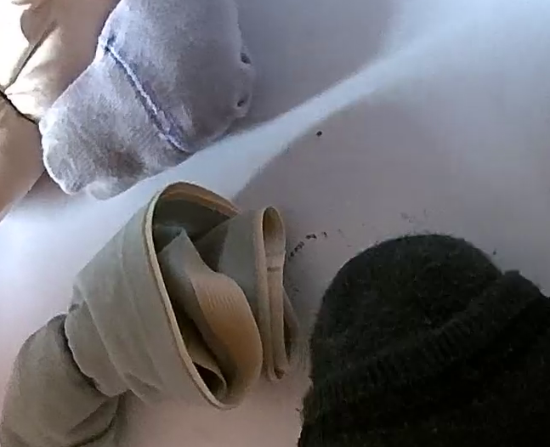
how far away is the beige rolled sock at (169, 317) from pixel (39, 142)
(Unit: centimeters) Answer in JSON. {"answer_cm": 11.5}
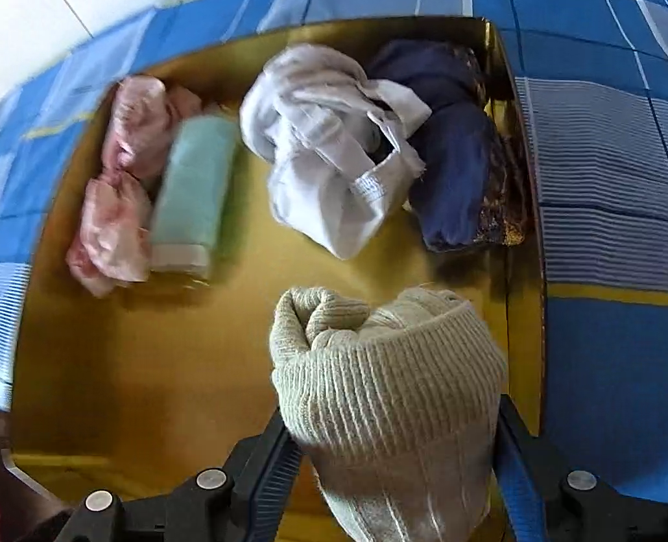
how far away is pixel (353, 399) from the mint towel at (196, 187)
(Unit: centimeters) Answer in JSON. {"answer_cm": 17.3}
